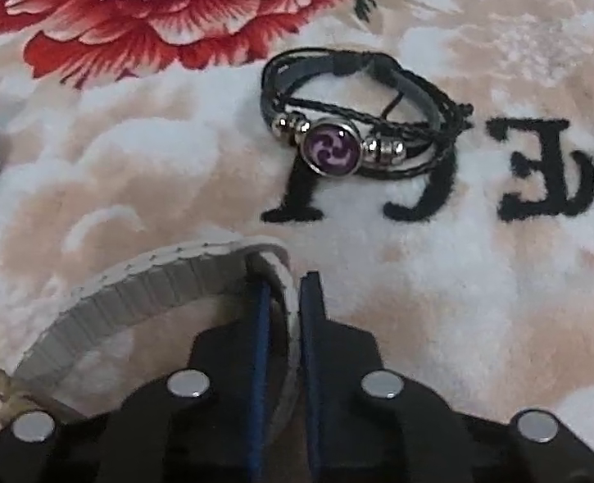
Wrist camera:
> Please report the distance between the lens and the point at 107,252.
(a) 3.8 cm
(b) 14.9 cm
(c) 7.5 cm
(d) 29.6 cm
(b)
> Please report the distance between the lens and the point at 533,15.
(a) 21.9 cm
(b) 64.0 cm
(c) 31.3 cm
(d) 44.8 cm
(a)
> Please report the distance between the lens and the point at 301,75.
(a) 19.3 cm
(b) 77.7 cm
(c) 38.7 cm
(a)
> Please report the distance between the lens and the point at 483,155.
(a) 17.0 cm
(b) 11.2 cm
(a)
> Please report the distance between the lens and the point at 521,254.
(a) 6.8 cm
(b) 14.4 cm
(b)
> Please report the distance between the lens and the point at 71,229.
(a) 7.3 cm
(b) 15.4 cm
(b)
